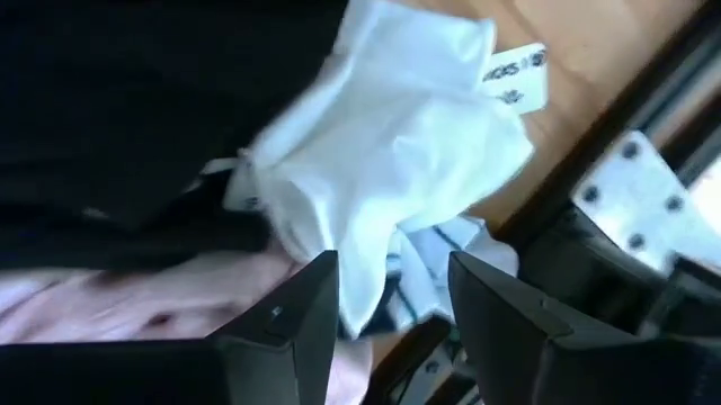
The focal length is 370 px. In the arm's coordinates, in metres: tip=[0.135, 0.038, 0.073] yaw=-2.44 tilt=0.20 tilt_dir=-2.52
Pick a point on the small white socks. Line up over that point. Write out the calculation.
Small white socks: at (383, 147)
Where the gripper would land: (373, 212)
Gap right in the image ≈ 0.007 m
Gap up in the image ≈ 0.023 m
Image right, in the arm's axes = (cos(yaw), sin(yaw)) = (cos(-2.44), sin(-2.44)) = (-0.764, -0.645)
Image up, in the arm's axes = (-sin(yaw), cos(yaw)) = (0.645, -0.764)
Move = gap right × image right + gap up × image up = 0.007 × (-0.764, -0.645) + 0.023 × (0.645, -0.764) = (0.009, -0.022) m
New position = tip + move = (0.135, 0.038) + (0.009, -0.022) = (0.144, 0.016) m
Length of the move = √(0.009² + (-0.022)²) = 0.024 m
Lined up already (within 0.02 m)? 0.024 ≥ 0.02, so no
